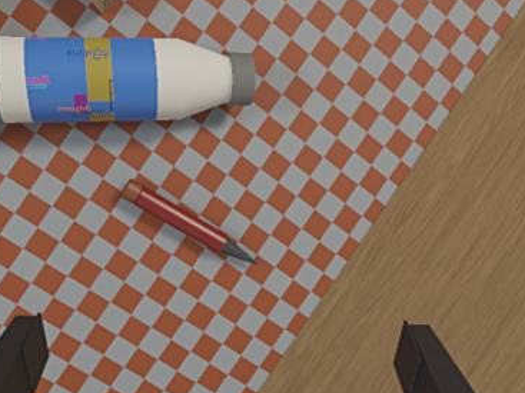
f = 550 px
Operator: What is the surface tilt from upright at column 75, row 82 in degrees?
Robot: 79
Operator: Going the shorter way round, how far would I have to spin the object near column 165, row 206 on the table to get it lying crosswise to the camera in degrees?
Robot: 32
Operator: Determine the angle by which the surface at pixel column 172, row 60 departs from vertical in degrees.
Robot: 72
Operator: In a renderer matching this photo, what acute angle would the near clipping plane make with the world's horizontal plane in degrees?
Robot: 16
